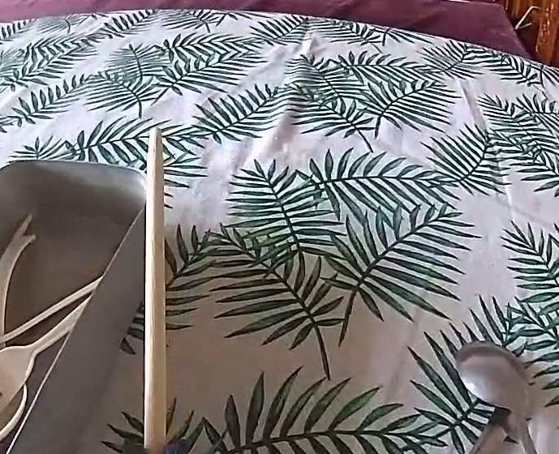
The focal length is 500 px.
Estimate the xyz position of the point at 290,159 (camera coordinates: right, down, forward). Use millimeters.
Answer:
(10, -54, 397)

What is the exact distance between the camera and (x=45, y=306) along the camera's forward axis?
0.281 metres

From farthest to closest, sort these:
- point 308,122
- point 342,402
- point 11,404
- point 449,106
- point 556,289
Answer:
point 449,106, point 308,122, point 556,289, point 342,402, point 11,404

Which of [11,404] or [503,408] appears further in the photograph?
[503,408]

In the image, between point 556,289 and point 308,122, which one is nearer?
point 556,289

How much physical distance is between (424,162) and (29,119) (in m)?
0.373

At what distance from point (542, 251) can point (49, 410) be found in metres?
0.344

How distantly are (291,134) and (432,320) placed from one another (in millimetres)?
202

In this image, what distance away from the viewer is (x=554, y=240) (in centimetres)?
35.2

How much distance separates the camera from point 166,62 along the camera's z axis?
0.530 meters

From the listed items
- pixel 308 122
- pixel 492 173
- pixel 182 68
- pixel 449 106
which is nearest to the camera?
pixel 492 173

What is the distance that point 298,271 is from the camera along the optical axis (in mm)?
314

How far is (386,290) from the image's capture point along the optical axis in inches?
12.07

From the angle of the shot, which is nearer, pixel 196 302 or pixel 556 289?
pixel 196 302

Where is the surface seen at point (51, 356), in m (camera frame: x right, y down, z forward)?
(-0.127, 0.071, 0.252)

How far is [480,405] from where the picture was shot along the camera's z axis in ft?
0.828

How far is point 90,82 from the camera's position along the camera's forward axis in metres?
0.503

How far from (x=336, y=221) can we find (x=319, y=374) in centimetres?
12.0

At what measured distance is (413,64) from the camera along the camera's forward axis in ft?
1.790

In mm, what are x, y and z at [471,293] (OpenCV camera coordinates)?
(127, 37, 309)

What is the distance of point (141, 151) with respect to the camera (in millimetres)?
405

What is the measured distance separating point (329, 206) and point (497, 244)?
0.127 m

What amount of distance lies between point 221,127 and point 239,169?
0.209 ft
